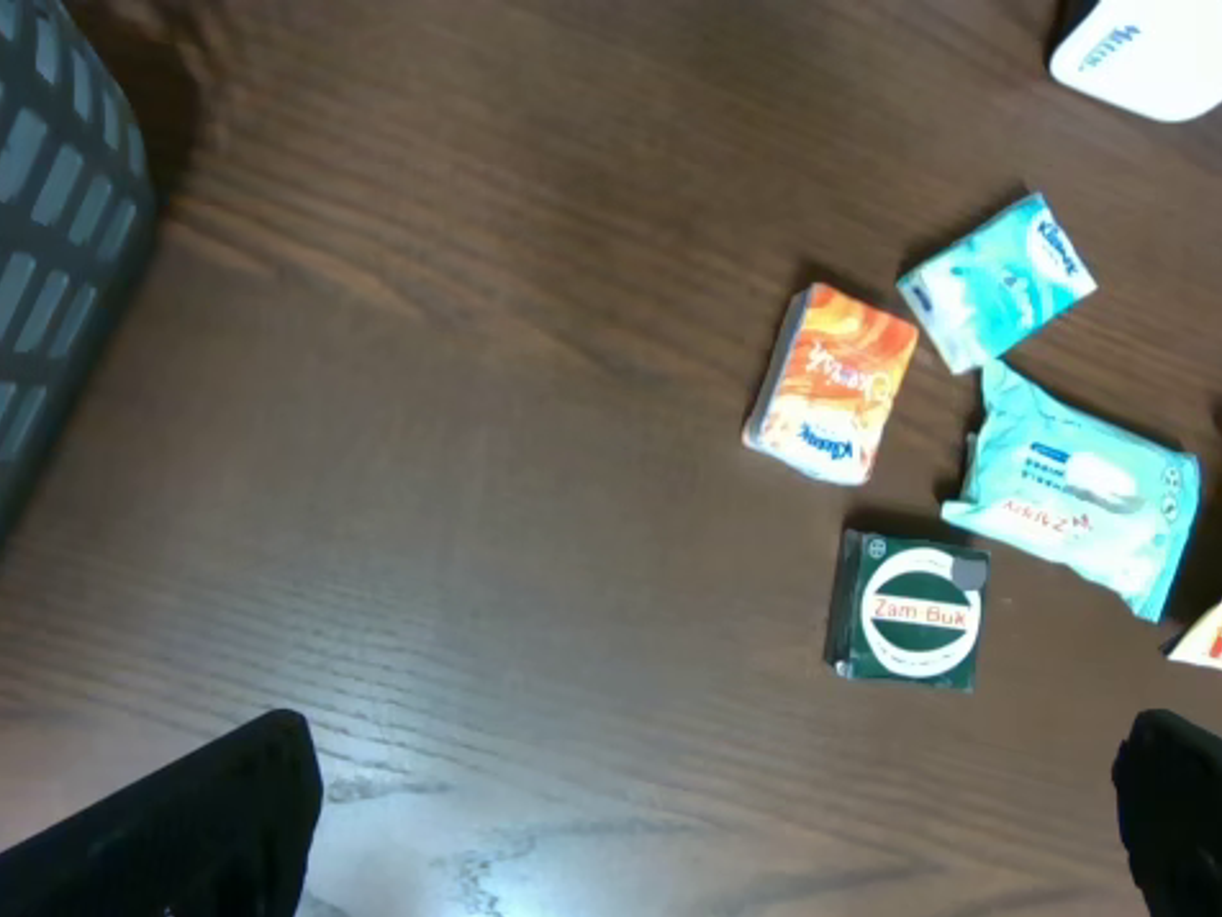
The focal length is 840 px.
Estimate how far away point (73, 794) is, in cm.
31.0
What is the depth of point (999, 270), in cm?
36.8
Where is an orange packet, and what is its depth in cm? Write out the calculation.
Pixel: (843, 350)
Edge pixels: (800, 470), (862, 304)
Span in pixels = sqrt((862 - 800)^2 + (470 - 304)^2) = 177 px
True span: about 7.5 cm
Distance = focal length * true span / span in pixels = 840 * 7.5 / 177 = 35.6 cm
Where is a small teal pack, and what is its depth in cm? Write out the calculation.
Pixel: (987, 294)
Edge pixels: (928, 331), (1068, 239)
Span in pixels = sqrt((1068 - 928)^2 + (331 - 239)^2) = 168 px
True span: about 7.6 cm
Distance = focal length * true span / span in pixels = 840 * 7.6 / 168 = 38.0 cm
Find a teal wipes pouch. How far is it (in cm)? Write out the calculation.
Pixel: (1076, 491)
Edge pixels: (970, 442), (1185, 546)
Span in pixels = sqrt((1185 - 970)^2 + (546 - 442)^2) = 239 px
True span: about 11.3 cm
Distance = focal length * true span / span in pixels = 840 * 11.3 / 239 = 39.7 cm
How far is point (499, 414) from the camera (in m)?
0.348
